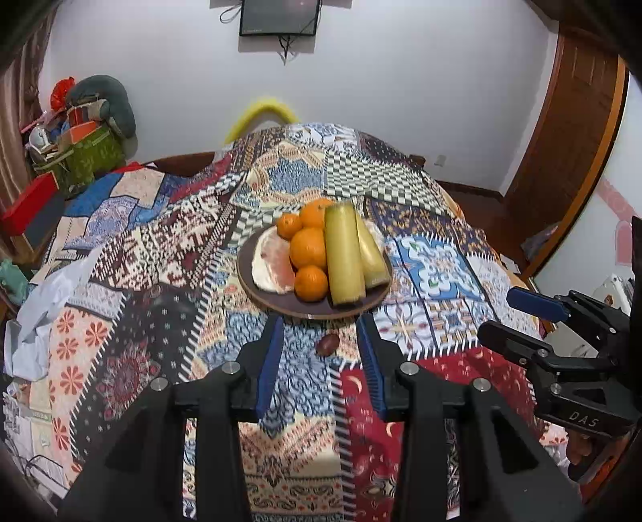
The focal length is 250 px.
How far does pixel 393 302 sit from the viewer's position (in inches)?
11.05

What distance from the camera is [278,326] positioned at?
110 mm

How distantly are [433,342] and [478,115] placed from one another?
1.908m

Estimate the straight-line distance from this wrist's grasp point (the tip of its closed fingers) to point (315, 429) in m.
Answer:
0.109

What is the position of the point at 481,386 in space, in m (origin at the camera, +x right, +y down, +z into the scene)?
(0.053, 0.042, 0.061)

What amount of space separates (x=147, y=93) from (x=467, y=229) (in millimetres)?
1686

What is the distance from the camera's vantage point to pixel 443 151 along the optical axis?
157.6 cm

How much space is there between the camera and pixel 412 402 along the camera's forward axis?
6.1 cm

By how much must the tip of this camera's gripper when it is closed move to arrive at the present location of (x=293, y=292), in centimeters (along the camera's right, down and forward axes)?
(-3.2, 0.3, 14.8)

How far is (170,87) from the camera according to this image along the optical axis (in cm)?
96.2

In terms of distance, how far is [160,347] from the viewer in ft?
0.630

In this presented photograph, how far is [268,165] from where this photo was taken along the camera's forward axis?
1.581 ft

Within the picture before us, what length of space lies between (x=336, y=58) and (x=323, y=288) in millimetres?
1397

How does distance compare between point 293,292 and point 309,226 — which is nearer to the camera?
point 293,292

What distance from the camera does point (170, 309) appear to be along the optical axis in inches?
9.04

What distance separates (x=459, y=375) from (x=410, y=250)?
19.8cm

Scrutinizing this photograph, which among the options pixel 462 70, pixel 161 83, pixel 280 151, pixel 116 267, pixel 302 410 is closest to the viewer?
pixel 302 410

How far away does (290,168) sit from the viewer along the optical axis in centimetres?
51.7

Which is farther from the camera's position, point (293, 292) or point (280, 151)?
point (280, 151)

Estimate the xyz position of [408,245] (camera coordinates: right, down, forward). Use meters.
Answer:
(0.132, -0.020, 0.358)

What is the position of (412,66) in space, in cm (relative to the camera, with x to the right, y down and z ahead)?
(55.2, -116.7, 109.0)

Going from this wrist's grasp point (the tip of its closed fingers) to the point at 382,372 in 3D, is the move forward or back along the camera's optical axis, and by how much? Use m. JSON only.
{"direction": "back", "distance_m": 0.054}

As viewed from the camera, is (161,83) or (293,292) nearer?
(293,292)

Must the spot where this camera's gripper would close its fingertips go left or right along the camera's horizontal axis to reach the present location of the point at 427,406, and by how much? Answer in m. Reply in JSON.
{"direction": "right", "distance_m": 0.031}

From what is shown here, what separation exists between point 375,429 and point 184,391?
0.168 m

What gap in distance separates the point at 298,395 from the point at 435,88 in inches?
69.26

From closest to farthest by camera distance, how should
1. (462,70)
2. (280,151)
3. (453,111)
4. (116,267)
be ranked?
(116,267), (280,151), (462,70), (453,111)
